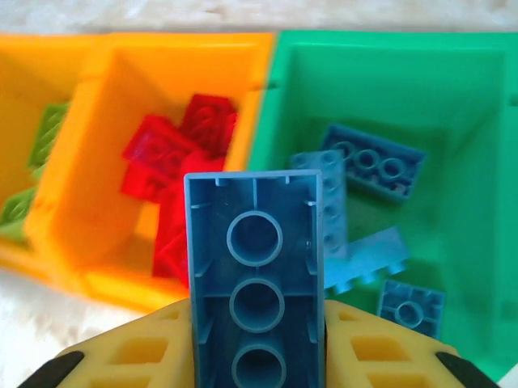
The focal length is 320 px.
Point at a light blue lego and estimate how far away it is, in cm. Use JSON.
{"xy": [380, 250], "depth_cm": 17.7}
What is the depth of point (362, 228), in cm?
21.2
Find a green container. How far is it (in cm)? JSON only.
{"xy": [435, 93], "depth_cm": 17.8}
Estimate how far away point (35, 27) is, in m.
0.37
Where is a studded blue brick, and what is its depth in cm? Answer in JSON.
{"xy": [254, 222], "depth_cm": 8.3}
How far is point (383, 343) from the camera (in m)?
0.07
